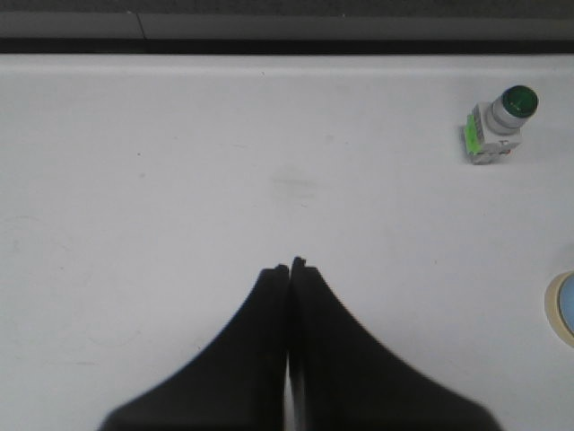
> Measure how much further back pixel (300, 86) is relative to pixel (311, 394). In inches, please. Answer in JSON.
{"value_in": 13.3}
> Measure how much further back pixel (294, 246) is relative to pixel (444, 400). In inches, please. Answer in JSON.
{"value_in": 11.7}
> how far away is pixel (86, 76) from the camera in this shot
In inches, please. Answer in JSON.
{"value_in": 15.5}
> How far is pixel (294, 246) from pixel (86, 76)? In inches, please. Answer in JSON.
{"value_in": 9.4}
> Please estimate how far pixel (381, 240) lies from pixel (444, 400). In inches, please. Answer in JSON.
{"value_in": 12.2}
